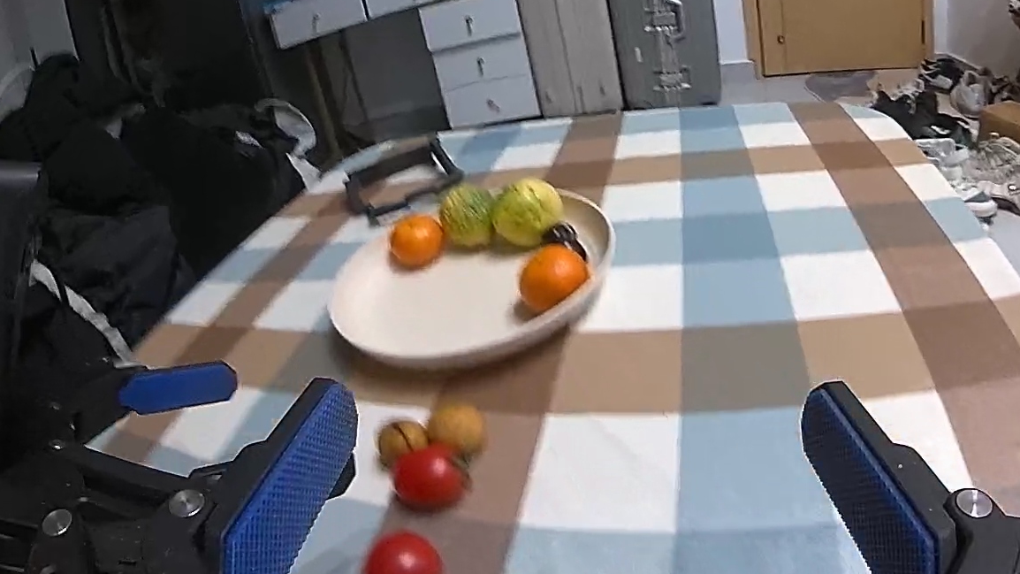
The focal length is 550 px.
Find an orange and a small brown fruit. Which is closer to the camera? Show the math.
Orange: pixel (556, 270), depth ≈ 30.3 cm
Small brown fruit: pixel (399, 438), depth ≈ 22.7 cm
Comparison: 22.7 < 30.3
Closer: small brown fruit
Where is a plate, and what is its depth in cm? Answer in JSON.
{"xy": [458, 310], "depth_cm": 34.2}
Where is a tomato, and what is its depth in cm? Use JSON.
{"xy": [404, 566], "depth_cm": 16.5}
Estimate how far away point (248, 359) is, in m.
0.332
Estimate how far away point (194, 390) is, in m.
0.190
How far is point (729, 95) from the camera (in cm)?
208.4
